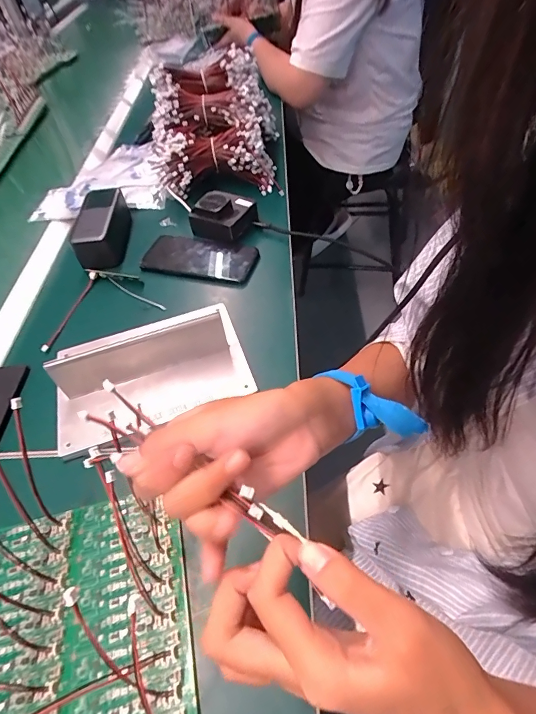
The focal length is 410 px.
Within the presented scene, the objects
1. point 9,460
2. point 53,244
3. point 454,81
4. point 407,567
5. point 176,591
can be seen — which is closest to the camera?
point 176,591

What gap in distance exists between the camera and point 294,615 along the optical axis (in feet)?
0.571

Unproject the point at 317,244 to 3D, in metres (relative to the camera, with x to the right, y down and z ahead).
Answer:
(0.166, -0.373, 1.360)

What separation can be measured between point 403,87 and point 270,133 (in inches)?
17.04

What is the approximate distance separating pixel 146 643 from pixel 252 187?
1.965 feet

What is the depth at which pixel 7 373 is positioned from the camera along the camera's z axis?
18.19 inches

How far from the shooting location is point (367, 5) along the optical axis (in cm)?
79.0

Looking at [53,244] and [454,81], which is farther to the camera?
[454,81]

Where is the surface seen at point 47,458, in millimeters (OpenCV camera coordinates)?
(-215, 99, 400)

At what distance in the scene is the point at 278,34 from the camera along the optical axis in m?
0.978

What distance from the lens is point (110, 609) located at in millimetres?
310

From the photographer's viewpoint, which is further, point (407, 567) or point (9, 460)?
point (9, 460)

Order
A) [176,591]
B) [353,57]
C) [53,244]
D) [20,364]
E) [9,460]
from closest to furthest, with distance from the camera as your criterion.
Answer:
[176,591]
[9,460]
[20,364]
[53,244]
[353,57]

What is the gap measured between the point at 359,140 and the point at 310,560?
1.071 meters

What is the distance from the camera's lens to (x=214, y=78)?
2.137ft

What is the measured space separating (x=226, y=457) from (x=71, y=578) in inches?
8.55

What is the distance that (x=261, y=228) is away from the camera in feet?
1.919

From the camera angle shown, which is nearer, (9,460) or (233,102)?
(9,460)

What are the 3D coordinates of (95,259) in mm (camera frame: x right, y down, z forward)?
(-242, -136, 573)

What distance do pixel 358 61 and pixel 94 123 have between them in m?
1.264

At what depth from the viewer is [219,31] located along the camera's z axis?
99.7cm

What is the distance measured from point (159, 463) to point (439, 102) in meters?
1.777

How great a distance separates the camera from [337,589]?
0.558ft
